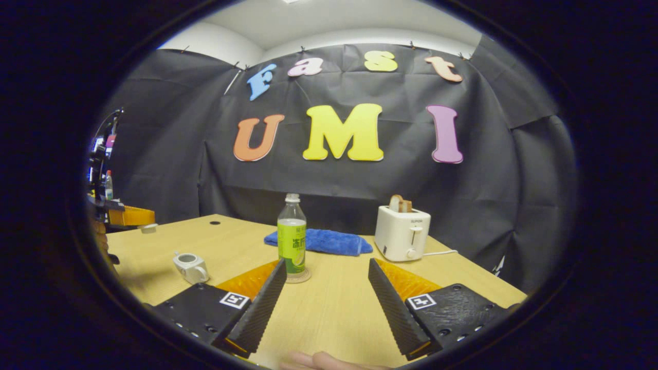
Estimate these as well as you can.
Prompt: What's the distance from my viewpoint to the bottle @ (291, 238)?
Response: 31.7 centimetres

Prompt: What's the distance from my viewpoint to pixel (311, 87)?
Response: 77.3 centimetres

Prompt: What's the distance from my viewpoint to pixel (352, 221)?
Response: 69.9 centimetres

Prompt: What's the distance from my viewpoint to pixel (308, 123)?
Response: 76.3 centimetres

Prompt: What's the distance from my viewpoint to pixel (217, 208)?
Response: 88.8 centimetres

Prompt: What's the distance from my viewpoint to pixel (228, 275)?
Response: 27.8 centimetres

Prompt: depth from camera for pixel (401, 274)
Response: 10.6 centimetres

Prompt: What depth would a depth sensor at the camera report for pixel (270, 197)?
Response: 78.5 centimetres

